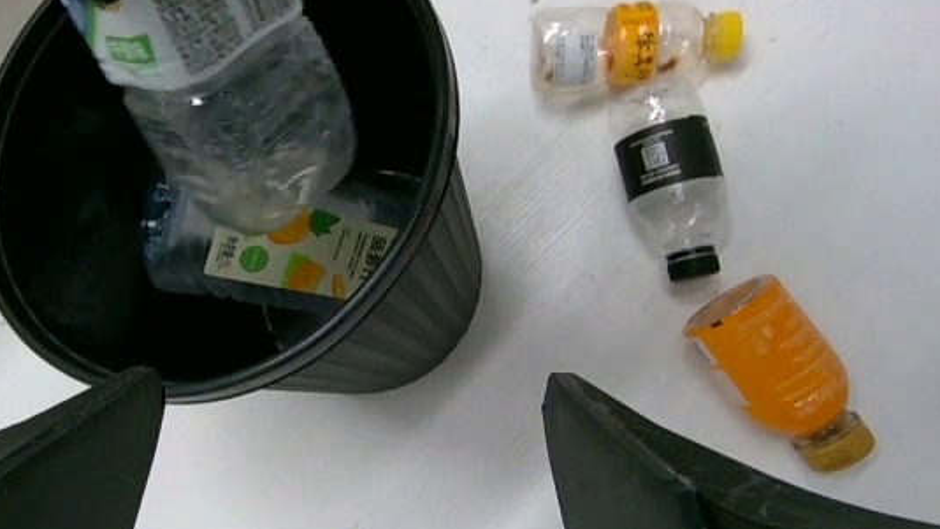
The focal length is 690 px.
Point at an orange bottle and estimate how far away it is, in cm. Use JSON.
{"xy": [759, 345], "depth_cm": 40.9}
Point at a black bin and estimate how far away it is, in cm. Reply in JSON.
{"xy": [64, 162], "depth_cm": 37.5}
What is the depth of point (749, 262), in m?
0.471
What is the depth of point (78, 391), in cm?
60.7
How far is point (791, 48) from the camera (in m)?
0.492
